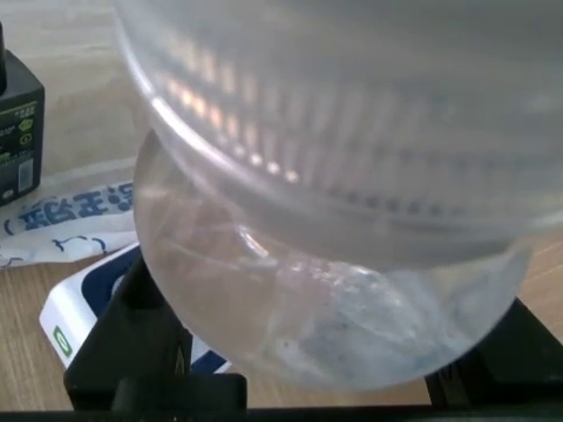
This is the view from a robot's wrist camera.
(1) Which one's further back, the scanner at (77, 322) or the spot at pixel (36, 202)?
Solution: The spot at pixel (36, 202).
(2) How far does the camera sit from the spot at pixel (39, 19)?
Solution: 26.1 cm.
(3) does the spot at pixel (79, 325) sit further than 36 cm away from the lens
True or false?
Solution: False.
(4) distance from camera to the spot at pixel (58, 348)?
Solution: 22.3 cm.
